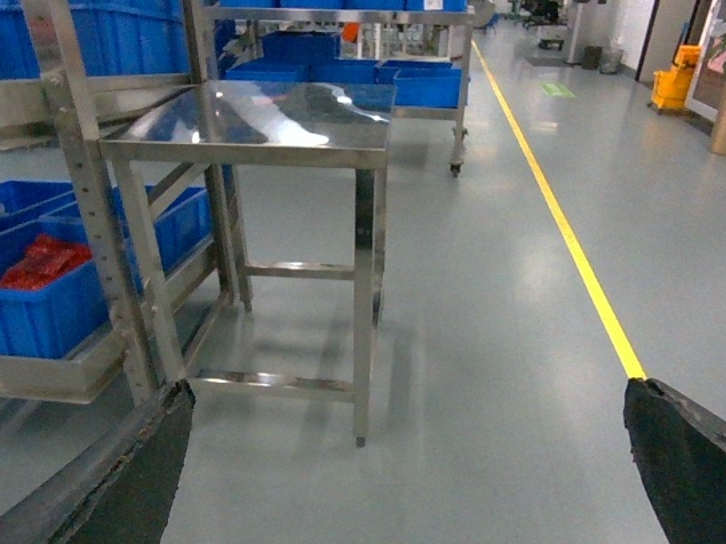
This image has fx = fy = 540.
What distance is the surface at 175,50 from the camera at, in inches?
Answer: around 59.6 in
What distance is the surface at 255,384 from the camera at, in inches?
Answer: around 51.2 in
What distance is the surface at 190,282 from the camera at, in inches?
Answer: around 64.4 in
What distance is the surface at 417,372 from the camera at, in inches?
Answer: around 64.9 in
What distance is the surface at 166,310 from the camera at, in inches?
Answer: around 48.5 in
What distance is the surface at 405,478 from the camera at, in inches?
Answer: around 51.1 in
